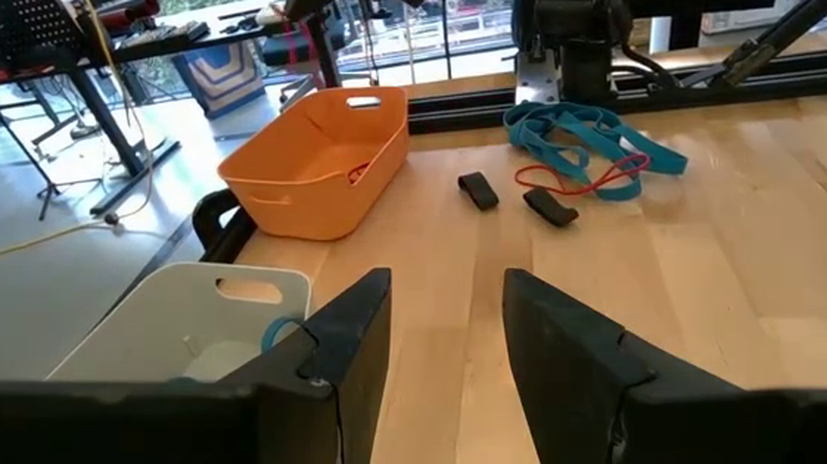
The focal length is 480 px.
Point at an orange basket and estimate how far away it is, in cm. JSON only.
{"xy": [283, 162], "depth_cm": 54.8}
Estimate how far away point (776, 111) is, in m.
0.480
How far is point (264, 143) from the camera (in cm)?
52.2
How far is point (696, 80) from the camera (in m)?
0.517
